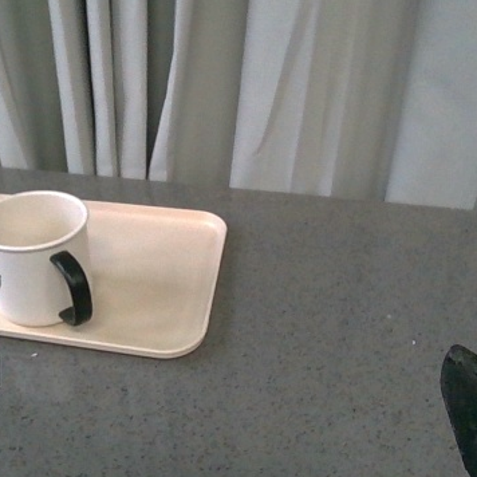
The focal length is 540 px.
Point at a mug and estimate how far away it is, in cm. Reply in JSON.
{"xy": [32, 233], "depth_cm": 47.3}
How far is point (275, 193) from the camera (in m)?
0.665
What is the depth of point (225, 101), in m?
0.635
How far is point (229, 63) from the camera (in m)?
0.609
